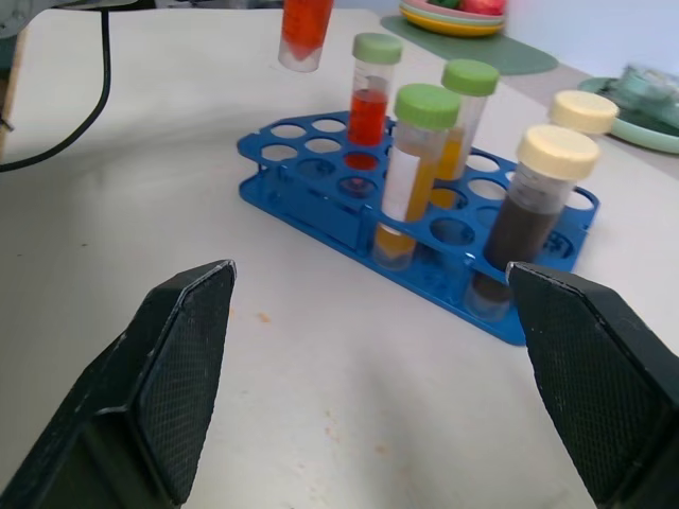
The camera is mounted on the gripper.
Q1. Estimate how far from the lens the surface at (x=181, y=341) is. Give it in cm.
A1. 6.9 centimetres

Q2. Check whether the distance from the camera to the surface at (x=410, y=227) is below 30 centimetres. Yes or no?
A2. yes

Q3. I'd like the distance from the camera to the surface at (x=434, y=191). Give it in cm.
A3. 29.5 centimetres

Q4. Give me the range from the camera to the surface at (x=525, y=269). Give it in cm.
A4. 9.5 centimetres

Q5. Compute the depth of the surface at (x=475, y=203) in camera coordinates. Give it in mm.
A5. 284 millimetres

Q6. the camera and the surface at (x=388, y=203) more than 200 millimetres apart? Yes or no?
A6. yes

